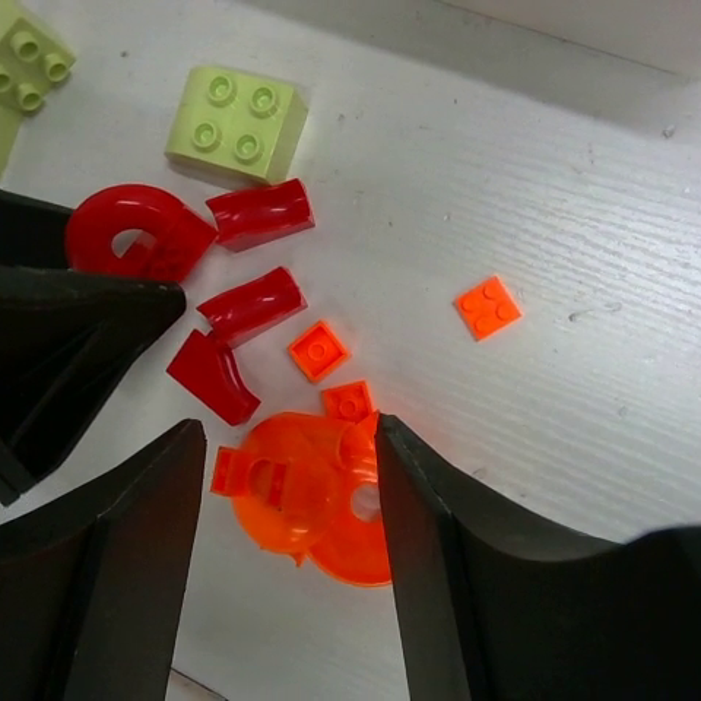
- Coming at the glossy red curved plastic brick seen at 175,240 from the side opposite the gripper: is that from the left or right in the image?
- Left
- Would packing the glossy red curved plastic brick seen at 175,240 away shrink the tally of items left of the gripper in the camera's view?
- Yes
